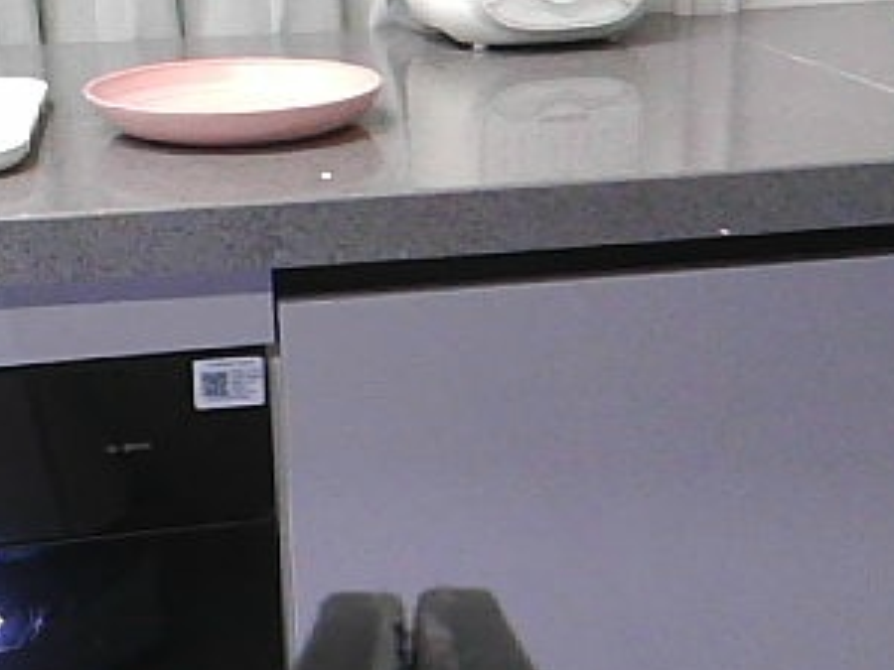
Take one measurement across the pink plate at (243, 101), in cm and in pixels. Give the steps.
True size ≈ 18.2 cm
Edge pixels: (90, 101), (373, 101)
Size in pixels = 373 - 90 = 283 px
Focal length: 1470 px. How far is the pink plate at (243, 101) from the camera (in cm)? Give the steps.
Depth = focal length × true size / size in pixels = 1470 × 18.2 / 283 = 94.5 cm
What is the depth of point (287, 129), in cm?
91.1
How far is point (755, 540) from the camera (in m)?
0.94
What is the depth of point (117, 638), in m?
0.89
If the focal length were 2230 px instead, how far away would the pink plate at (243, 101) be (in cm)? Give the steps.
Depth = focal length × true size / size in pixels = 2230 × 18.2 / 283 = 143.4 cm
